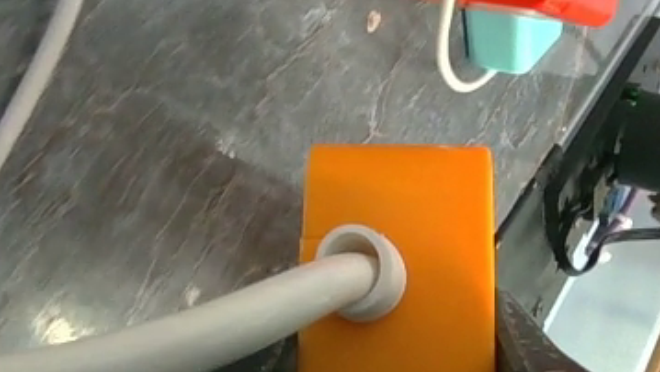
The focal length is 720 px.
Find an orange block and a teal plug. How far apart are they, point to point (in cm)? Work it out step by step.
Orange block: at (418, 369), depth ~ 10.6 cm
Teal plug: at (506, 41), depth ~ 26.3 cm
Gap in the image plane ~ 9.1 cm
Depth gap = 26.3 - 10.6 = 15.7 cm
Distance = sqrt(gap in the image plane**2 + depth gap**2) = sqrt(9.1**2 + 15.7**2) = 18.1 cm
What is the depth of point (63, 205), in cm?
14.4
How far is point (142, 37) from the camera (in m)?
0.150
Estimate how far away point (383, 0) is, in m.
0.222
